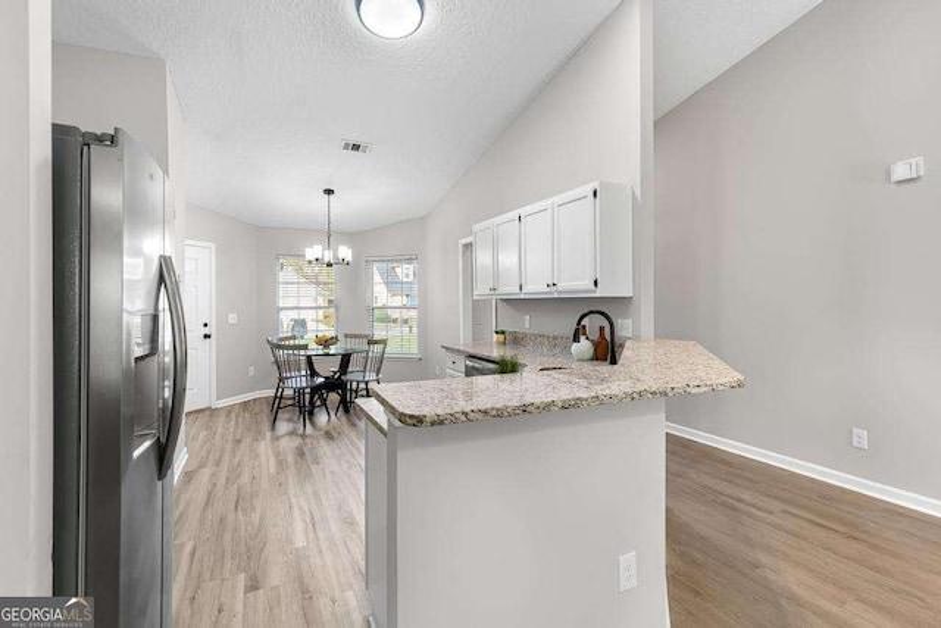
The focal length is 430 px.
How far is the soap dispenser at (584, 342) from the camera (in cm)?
290.0
